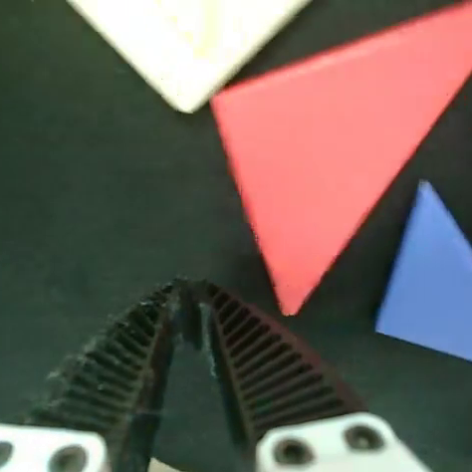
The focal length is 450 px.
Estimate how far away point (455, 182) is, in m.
0.12
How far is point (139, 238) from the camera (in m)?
0.13
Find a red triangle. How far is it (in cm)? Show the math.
Pixel: (345, 149)
Opposite edges: (280, 69), (407, 161)
Apparent size = √((407 − 280)² + (161 − 69)²) = 157 px
Actual size ≈ 4.1 cm
Distance from the camera = focal length × actual size ÷ apparent size = 450 × 4.1 ÷ 157 = 11.8 cm
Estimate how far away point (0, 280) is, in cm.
14.0
